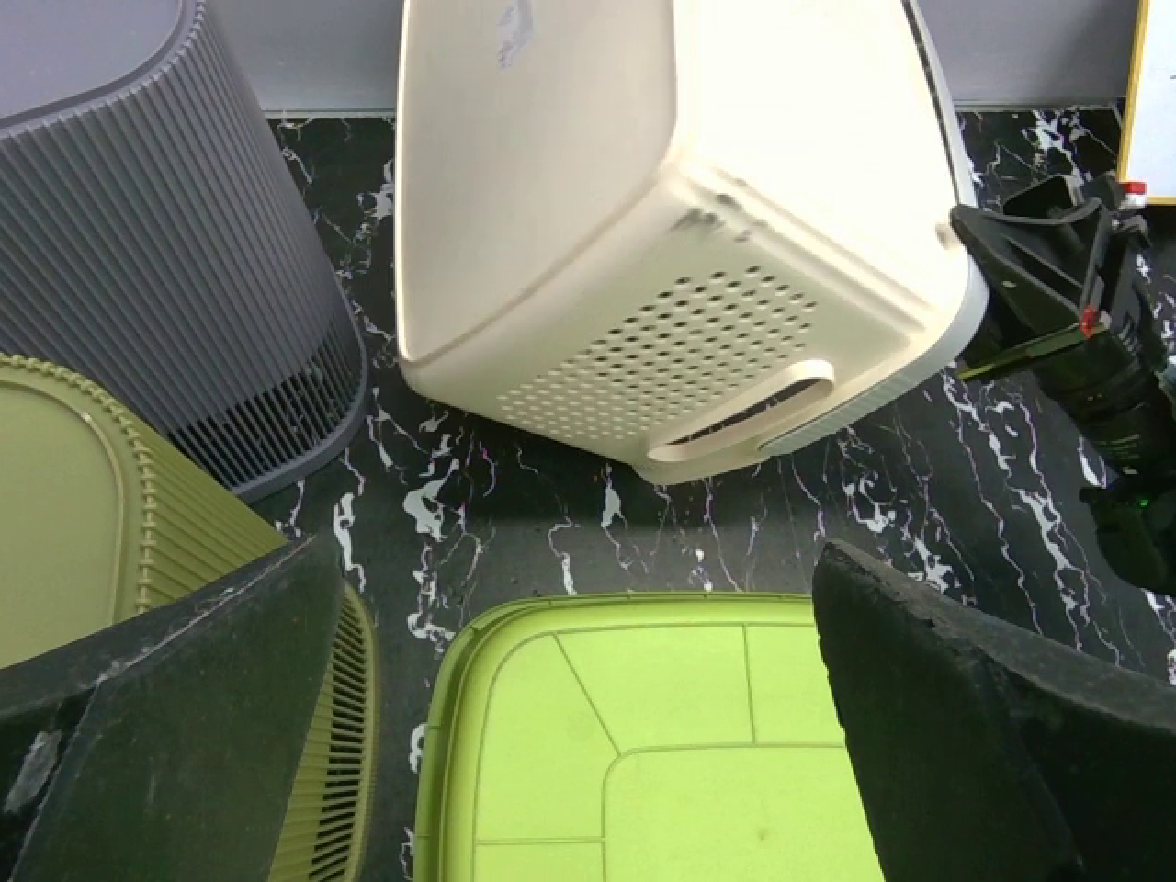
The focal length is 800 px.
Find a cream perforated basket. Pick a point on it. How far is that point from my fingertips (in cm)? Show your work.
Where the fingertips would meet: pixel (574, 549), depth: about 14.9 cm
Cream perforated basket: pixel (688, 280), depth: about 32.6 cm
Ahead = object depth - fingertip depth = 32.6 - 14.9 = 17.7 cm
Right of the fingertips: about 4.4 cm
Down from the fingertips: about -8.8 cm
Straight-line distance = sqrt(ahead^2 + right^2 + down^2) = sqrt(17.7^2 + 4.4^2 + (-8.8)^2) = 20.3 cm
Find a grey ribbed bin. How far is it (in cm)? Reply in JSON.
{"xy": [65, 221], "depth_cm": 29.9}
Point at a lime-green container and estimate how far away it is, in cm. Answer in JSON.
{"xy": [634, 761], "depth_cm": 41.1}
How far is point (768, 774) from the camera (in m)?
0.42
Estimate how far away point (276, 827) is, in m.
0.12
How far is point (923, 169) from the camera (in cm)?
38.6
